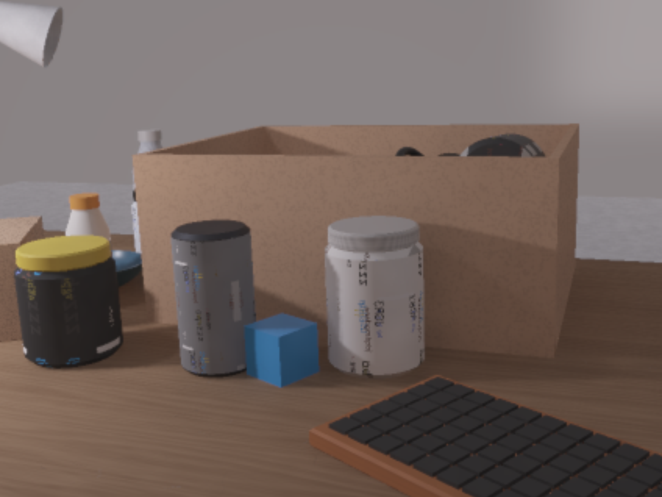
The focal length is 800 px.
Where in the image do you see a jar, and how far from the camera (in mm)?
(375, 296), 629 mm

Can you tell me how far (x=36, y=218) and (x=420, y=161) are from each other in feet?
1.453

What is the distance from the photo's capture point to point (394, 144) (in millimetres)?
986

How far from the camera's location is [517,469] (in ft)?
1.550

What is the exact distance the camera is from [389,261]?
2.048ft

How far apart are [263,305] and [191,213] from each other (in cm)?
11.2

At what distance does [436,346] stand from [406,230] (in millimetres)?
135

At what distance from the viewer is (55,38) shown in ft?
3.526

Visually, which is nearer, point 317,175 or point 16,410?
point 16,410

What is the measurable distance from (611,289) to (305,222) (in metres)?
0.357

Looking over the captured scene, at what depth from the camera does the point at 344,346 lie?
650 millimetres

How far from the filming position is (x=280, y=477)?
1.662ft

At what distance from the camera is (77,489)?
0.501m

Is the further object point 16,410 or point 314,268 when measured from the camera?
point 314,268

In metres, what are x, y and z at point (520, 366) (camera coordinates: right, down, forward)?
(0.157, 0.098, 0.667)

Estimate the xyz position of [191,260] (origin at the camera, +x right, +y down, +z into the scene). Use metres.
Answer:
(-0.112, 0.009, 0.642)

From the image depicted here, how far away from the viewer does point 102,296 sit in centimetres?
70.0

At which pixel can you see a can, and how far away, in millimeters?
(213, 296), 647 millimeters
